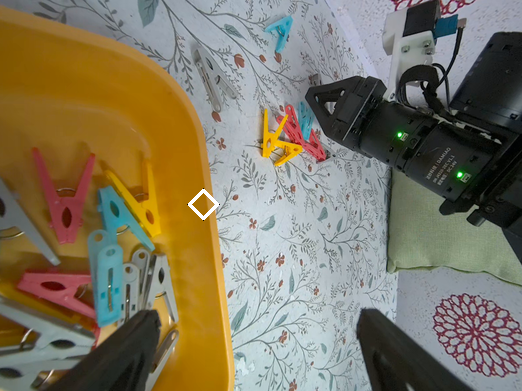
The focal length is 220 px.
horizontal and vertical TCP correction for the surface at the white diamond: Left: 4.1 centimeters / up: 1.4 centimeters
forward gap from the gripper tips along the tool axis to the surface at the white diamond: 7.1 centimeters
